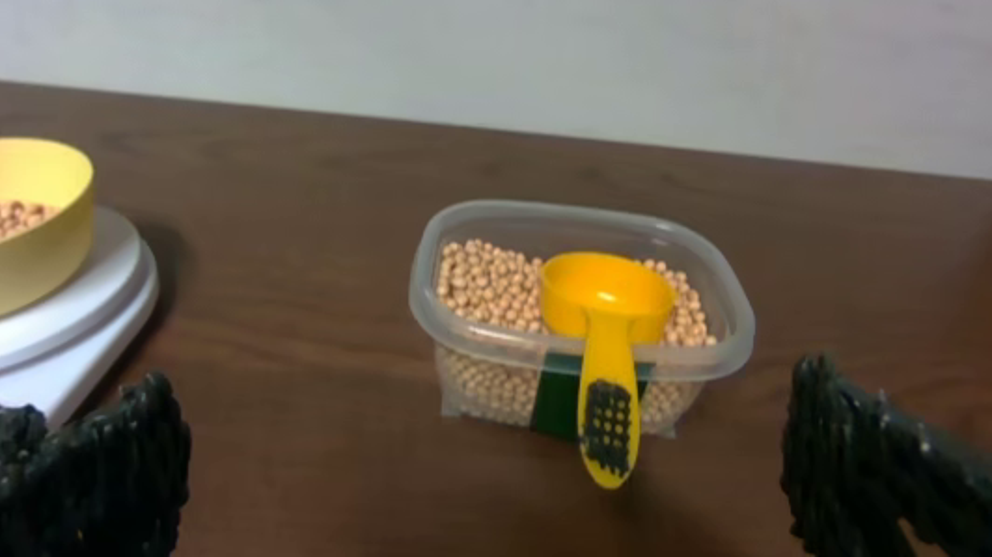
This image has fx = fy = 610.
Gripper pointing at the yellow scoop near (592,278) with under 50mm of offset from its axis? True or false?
False.
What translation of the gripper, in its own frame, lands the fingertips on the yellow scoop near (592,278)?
62mm to the right; 90mm down; 206mm forward.
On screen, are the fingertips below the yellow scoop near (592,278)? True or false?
True.
